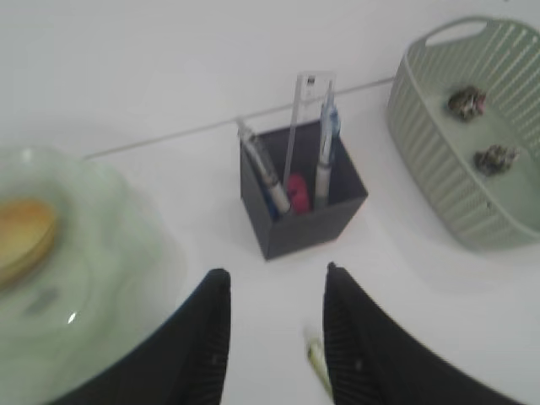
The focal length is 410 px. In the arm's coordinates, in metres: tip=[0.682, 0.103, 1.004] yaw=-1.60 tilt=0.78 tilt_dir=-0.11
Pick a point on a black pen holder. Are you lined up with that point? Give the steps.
Black pen holder: pixel (283, 235)
Spot straight below the gripper: (249, 342)
Offset right in the picture ≈ 0.021 m
Offset up in the picture ≈ 0.071 m
Picture right, in the arm's axes = (cos(yaw), sin(yaw)) = (cos(-1.60), sin(-1.60)) = (-0.029, -1.000)
Picture up, in the arm's axes = (-sin(yaw), cos(yaw)) = (1.000, -0.029)
Move = offset right · picture right + offset up · picture up = 0.021 · (-0.029, -1.000) + 0.071 · (1.000, -0.029) = (0.070, -0.023) m
New position = tip + move = (0.682, 0.103) + (0.070, -0.023) = (0.752, 0.080) m
Distance to move = √(0.070² + (-0.023)²) = 0.074 m
Lined up (within 0.02 m)? 0.074 ≥ 0.02, so no
